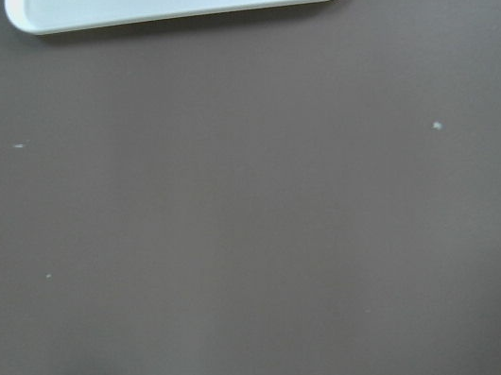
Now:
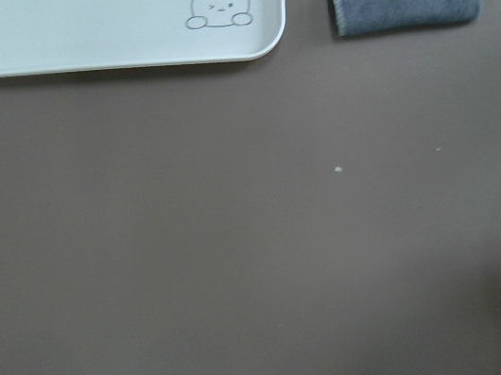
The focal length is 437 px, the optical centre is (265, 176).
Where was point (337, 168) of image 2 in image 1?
[437, 124]
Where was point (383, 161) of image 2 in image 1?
[494, 115]
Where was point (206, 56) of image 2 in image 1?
out of view
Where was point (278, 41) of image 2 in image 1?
out of view
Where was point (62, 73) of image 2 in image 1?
[118, 26]
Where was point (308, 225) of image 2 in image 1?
[400, 192]
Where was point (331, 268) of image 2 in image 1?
[429, 244]
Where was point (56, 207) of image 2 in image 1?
[111, 172]
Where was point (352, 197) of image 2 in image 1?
[454, 159]
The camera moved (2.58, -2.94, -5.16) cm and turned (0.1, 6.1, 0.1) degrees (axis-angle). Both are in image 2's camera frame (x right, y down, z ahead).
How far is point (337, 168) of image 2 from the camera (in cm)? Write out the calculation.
Same point in image 1: (437, 124)
Lens distortion: small
Corrected for the turn = (437, 124) rotated by (-0.1, -6.1, -0.1) degrees = (385, 126)
Shift in x = 385 - 337 = 48 px
Pixels from centre = 385 - 265 = 120 px
Depth = (focal length * move right - pixels from centre * move ahead) / shift = (437 * 2.58 - 120 * (-5.16)) / 48 = (1127.46 - (-619.2)) / 48 = 1746.66 / 48 = 36.4 cm
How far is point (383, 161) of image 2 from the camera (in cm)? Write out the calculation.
Same point in image 1: (494, 115)
Lens distortion: small
Corrected for the turn = (494, 115) rotated by (-0.1, -6.1, -0.1) degrees = (437, 118)
Shift in x = 437 - 383 = 54 px
Pixels from centre = 437 - 265 = 172 px
Depth = (focal length * move right - pixels from centre * move ahead) / shift = (437 * 2.58 - 172 * (-5.16)) / 54 = (1127.46 - (-887.52)) / 54 = 2014.98 / 54 = 37.3 cm
